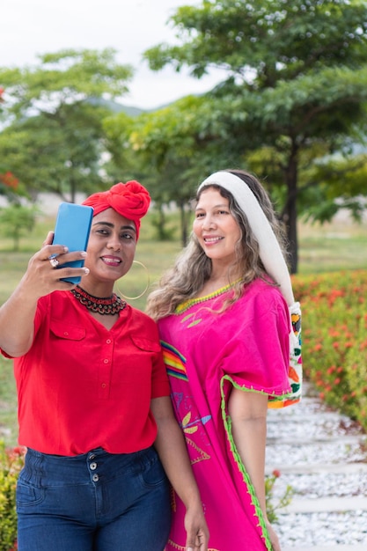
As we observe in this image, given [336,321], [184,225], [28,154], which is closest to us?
[336,321]

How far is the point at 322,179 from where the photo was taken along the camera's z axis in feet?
51.3

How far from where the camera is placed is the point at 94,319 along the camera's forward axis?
6.00ft

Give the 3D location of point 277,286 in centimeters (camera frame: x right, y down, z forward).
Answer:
(30, 3, 205)

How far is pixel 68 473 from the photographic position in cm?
170

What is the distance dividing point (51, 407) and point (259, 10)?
40.5 feet

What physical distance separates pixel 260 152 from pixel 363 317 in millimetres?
9509

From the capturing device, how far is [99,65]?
77.7 ft

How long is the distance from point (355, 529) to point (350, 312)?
3427 millimetres

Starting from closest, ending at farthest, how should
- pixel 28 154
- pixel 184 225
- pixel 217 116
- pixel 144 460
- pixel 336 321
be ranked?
pixel 144 460 < pixel 336 321 < pixel 217 116 < pixel 28 154 < pixel 184 225

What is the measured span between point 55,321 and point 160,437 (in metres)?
0.50

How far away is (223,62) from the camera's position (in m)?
13.1

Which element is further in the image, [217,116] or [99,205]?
[217,116]

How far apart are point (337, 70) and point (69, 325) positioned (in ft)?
37.0

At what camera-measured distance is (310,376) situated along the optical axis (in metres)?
6.64

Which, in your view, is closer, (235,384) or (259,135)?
(235,384)

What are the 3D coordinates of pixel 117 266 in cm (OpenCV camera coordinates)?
(-19, -3, 189)

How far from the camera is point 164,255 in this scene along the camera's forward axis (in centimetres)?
2667

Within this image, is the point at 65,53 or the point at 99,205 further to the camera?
the point at 65,53

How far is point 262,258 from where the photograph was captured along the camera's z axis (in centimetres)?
207

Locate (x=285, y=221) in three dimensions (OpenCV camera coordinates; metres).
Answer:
(2.31, -1.23, 14.80)

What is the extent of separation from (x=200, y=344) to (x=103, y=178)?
23.7m

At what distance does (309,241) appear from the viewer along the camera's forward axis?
111ft
